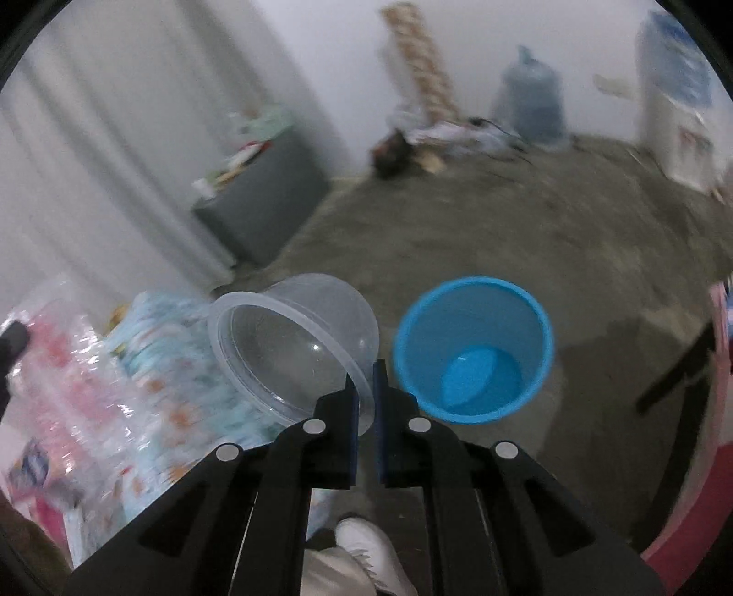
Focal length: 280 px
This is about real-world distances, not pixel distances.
distance between the point at (325,428) and the point at (537,151) = 137.7 centimeters.
distance between the blue bin @ (473,349) and the point at (287,111) = 133.1 centimeters.
distance between the point at (556,160) and the point at (335,82) = 108.4 centimeters.
distance between the point at (450,353) and the point at (233,176) = 111.2 centimeters.
the point at (233,176) observed depth = 105.4 centimeters.
the blue bin @ (473,349) depth estimate = 58.3 centimeters.
the point at (325,428) distance to camera = 8.3 centimeters.
the point at (335,82) z distance from camera = 106.3 centimeters.
